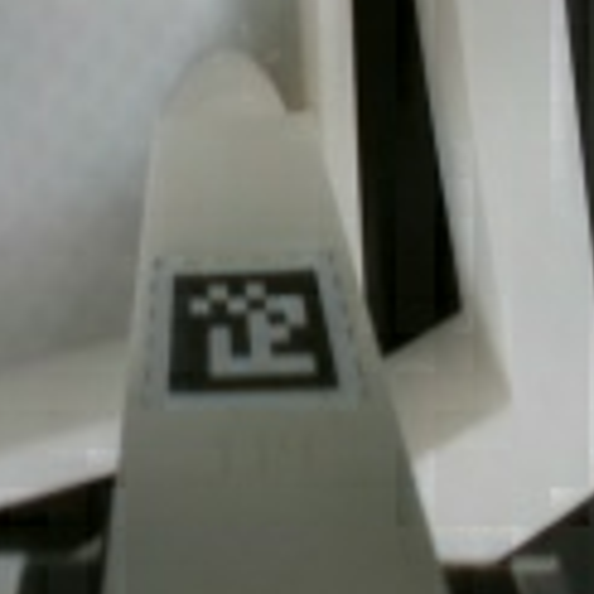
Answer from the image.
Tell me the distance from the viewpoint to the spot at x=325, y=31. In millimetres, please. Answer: 177 millimetres
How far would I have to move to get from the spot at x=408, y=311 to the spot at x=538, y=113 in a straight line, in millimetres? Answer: 50 millimetres
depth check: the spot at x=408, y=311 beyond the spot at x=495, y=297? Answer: yes
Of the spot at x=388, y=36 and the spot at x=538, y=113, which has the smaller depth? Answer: the spot at x=538, y=113
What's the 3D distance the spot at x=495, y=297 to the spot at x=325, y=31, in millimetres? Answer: 50 millimetres
